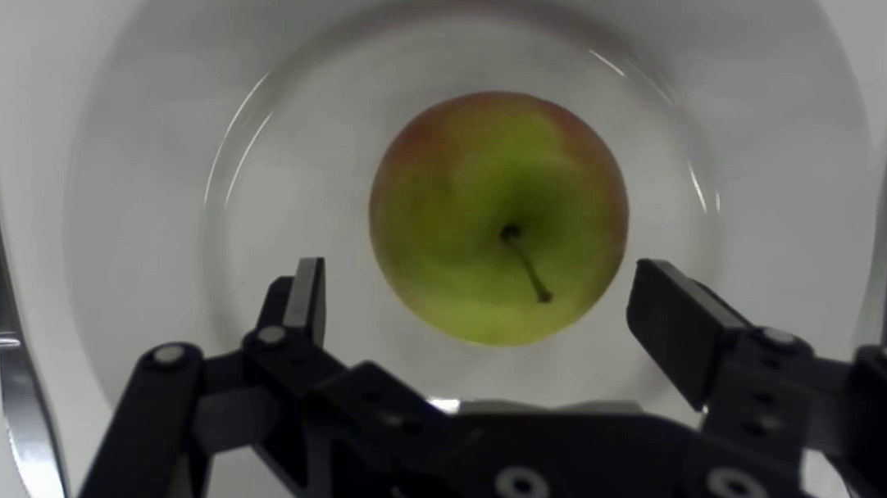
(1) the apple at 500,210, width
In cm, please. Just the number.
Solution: 6
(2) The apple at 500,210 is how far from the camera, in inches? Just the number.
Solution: 5
